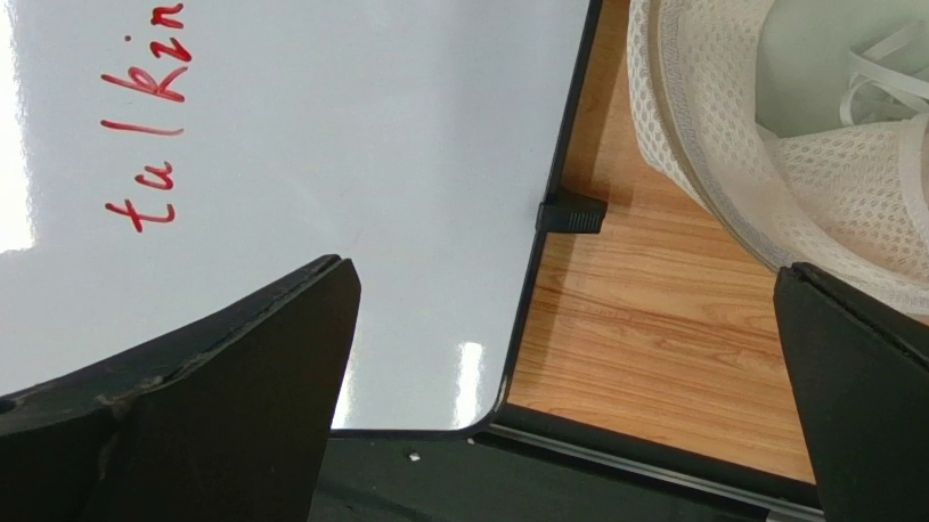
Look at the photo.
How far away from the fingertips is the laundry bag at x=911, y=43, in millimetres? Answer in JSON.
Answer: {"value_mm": 183}
